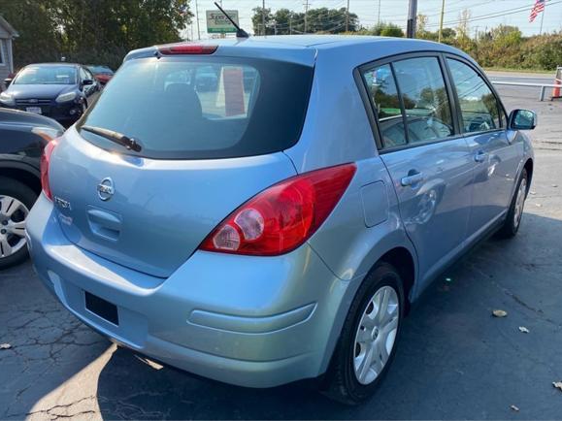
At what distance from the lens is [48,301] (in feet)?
12.0

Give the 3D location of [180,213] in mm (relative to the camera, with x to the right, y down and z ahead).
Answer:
(-405, 14, 2040)

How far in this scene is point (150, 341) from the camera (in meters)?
2.11

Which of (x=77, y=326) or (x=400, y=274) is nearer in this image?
(x=400, y=274)

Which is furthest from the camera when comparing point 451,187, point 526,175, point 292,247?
point 526,175

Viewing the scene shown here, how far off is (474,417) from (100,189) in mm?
2092

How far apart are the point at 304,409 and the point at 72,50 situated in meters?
39.7

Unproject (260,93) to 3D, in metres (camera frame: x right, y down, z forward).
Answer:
(-0.09, -0.51, 2.23)

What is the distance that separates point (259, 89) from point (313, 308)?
3.22 feet

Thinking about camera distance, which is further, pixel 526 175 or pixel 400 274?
pixel 526 175

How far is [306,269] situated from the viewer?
6.47 feet

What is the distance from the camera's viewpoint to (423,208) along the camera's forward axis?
2754mm

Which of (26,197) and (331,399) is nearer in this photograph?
(331,399)

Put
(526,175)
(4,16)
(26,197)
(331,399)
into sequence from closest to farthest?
(331,399)
(26,197)
(526,175)
(4,16)

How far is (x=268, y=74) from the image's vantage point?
7.43 ft

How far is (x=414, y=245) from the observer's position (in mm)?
2727

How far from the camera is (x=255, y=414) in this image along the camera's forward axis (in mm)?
2492

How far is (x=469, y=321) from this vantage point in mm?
3391

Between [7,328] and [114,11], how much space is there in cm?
3752

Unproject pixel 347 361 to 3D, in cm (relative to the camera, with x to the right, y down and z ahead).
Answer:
(31, 69, 231)

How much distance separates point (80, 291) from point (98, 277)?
20cm

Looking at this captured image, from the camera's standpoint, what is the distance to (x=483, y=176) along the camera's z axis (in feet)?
11.8

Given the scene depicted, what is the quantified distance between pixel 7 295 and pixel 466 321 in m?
3.27
